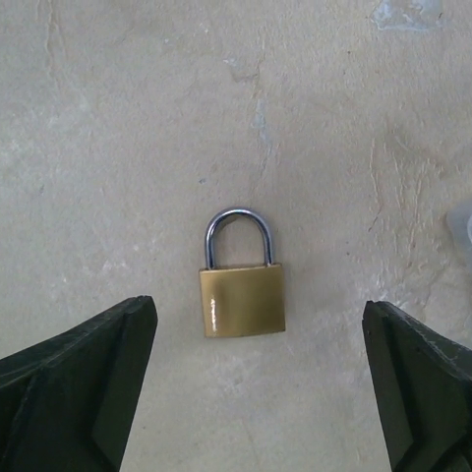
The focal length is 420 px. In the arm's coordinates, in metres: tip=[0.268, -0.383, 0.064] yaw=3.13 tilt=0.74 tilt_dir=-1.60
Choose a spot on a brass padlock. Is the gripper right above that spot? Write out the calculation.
Brass padlock: at (244, 309)
Where the gripper would land: (259, 286)
Offset right in the image ≈ -0.007 m
Offset up in the image ≈ -0.010 m
Image right, in the arm's axes = (cos(yaw), sin(yaw)) = (cos(3.13), sin(3.13)) = (-1.000, 0.012)
Image up, in the arm's axes = (-sin(yaw), cos(yaw)) = (-0.012, -1.000)
Move = offset right × image right + offset up × image up = -0.007 × (-1.000, 0.012) + (-0.010) × (-0.012, -1.000) = (0.007, 0.010) m
New position = tip + move = (0.268, -0.383) + (0.007, 0.010) = (0.275, -0.373) m
Distance to move = √(0.007² + 0.010²) = 0.012 m
Lined up (within 0.02 m)? 0.012 < 0.02, so yes
